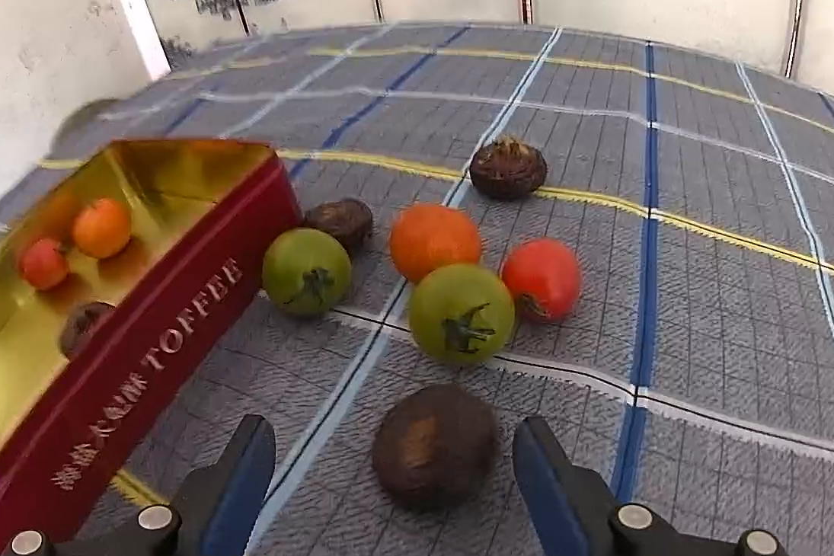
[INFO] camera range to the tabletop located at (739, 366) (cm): 15
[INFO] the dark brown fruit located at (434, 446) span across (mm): 36
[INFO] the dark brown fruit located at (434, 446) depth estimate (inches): 5
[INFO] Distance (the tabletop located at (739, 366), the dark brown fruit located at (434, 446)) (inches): 5
